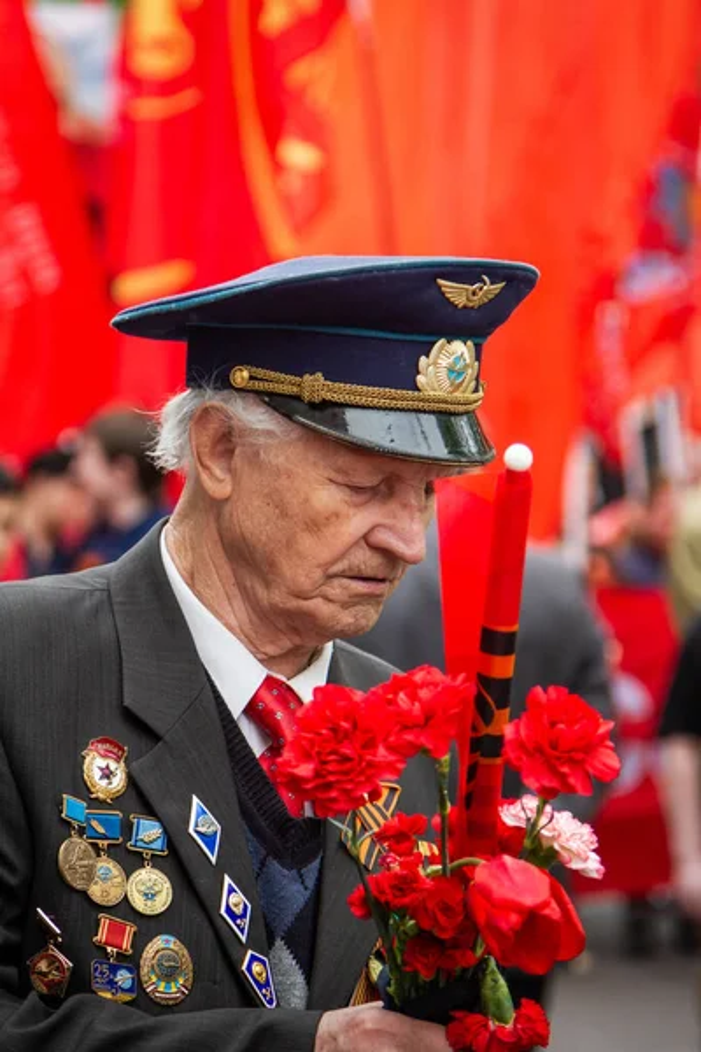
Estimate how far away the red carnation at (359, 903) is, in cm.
495.3
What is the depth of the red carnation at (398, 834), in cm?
496.1
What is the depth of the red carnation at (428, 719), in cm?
468.4
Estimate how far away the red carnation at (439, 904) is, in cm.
468.0
